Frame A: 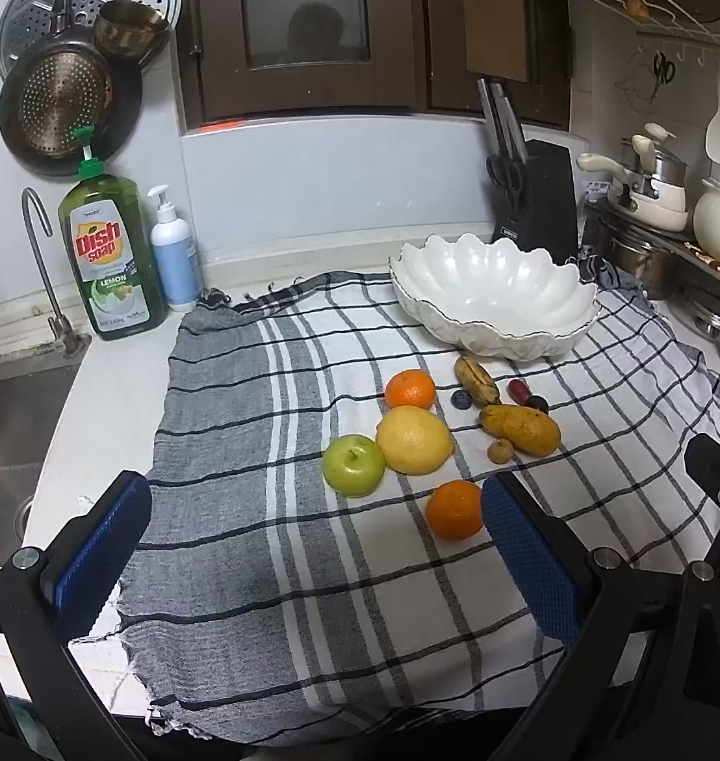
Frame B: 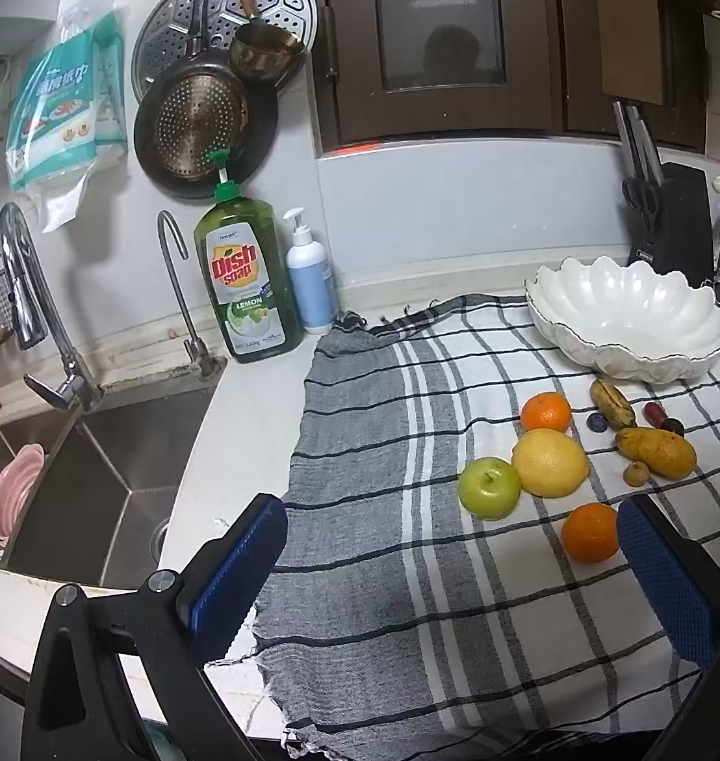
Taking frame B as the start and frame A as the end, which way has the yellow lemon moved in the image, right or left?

Left.

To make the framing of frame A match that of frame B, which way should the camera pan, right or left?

Left.

